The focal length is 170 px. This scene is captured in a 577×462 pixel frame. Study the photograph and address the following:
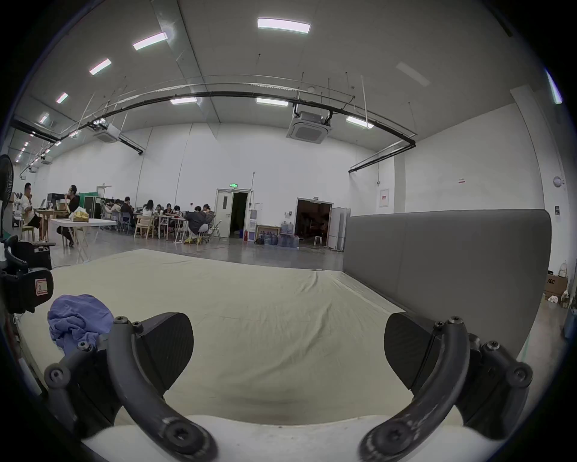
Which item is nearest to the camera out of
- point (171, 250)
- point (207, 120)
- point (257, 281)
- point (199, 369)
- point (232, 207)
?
point (199, 369)

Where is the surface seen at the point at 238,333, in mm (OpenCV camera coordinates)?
(-164, 337, 485)

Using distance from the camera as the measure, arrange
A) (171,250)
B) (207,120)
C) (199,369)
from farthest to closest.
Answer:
(207,120), (171,250), (199,369)

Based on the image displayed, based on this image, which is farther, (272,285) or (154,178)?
(154,178)

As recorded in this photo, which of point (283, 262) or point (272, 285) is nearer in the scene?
point (272, 285)

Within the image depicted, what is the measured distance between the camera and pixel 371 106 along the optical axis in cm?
441.7

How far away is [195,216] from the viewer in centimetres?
447.0

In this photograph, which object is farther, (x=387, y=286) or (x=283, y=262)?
(x=283, y=262)

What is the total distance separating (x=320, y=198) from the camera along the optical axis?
7.507 meters

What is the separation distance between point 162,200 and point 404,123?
1061.0cm

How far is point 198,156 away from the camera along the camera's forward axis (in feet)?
21.232

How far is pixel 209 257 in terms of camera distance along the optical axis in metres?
3.454

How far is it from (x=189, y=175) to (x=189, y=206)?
139.9 cm

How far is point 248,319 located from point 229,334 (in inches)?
4.80

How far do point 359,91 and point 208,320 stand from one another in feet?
20.672

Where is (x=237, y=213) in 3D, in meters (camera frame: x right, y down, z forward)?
(-2.241, -0.783, 7.237)

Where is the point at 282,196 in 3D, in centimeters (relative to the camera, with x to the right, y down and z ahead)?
(-24.9, -146.2, 722.1)

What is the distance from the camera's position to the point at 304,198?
24.237 ft

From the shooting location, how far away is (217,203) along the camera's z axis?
682.2cm

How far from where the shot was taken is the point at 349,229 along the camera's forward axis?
1.411 m

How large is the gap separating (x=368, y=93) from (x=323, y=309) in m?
6.141

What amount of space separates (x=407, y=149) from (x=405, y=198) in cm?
343.2

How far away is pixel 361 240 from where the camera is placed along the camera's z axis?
47.83 inches
